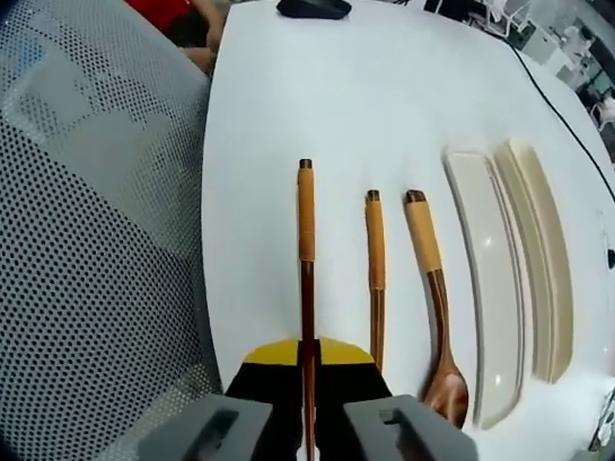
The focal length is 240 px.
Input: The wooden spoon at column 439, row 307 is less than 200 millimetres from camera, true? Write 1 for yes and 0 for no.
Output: 1
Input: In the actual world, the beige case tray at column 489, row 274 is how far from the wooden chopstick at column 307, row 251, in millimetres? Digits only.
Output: 138
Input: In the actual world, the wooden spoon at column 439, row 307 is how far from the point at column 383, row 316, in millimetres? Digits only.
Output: 38
